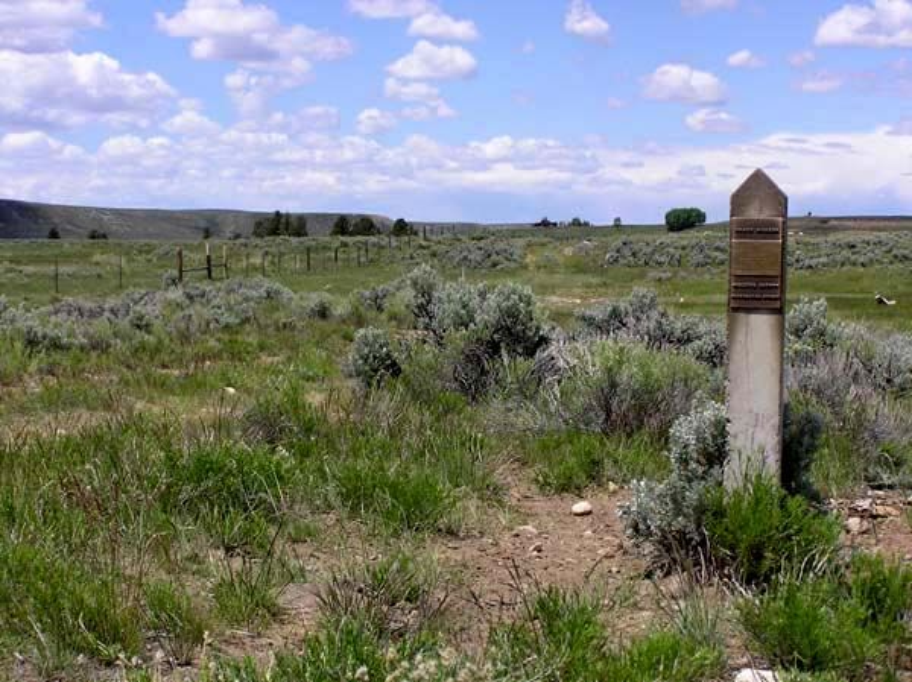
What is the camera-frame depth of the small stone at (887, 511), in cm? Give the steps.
Opposite edges: (872, 512), (899, 512)
Physical size across the view ≈ 15.6 cm
Size in the image = 899 − 872 = 27 px
Focal length ≈ 1080 px
Distance from the camera = focal length × physical size ÷ size in the image = 1080 × 15.6 ÷ 27 = 624.0 cm
